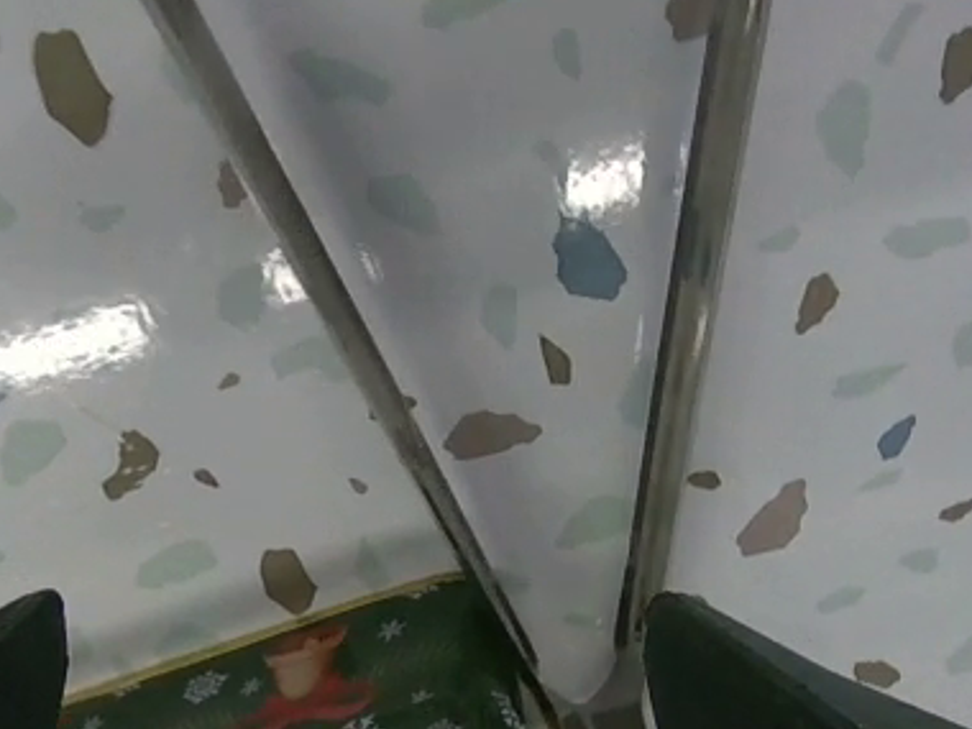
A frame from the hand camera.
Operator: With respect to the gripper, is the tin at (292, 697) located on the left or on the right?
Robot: Left!
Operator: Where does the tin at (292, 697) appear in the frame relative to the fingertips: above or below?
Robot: The tin at (292, 697) appears below the fingertips in the frame.
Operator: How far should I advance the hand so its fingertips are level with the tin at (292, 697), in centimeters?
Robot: Close to 3cm.
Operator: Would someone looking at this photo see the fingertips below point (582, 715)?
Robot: No.
